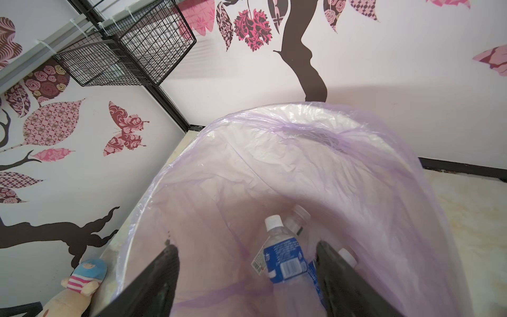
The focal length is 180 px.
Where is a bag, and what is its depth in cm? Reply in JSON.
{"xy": [317, 155], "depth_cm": 24.4}
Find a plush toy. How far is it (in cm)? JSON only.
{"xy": [69, 304], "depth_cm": 44.3}
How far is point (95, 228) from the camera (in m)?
0.619
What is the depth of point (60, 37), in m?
0.465
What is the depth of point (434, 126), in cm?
36.2
